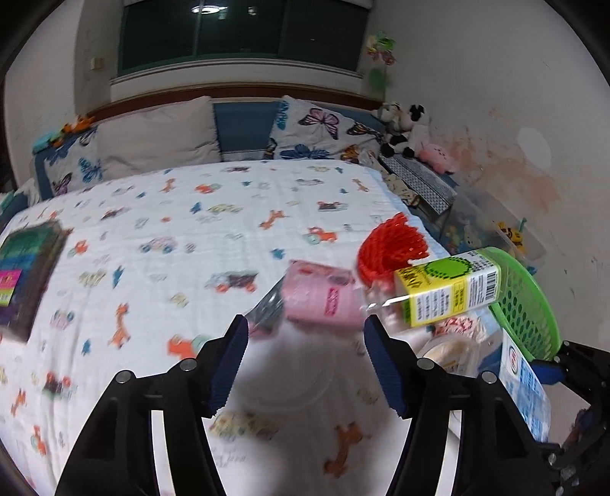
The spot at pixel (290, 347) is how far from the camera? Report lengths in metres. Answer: 0.195 m
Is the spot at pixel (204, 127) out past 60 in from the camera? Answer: no
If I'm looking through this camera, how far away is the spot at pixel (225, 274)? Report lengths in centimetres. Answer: 24.0 cm
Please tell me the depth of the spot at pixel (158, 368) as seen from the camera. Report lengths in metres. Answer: 0.156 m
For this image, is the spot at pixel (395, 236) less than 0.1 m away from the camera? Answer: no
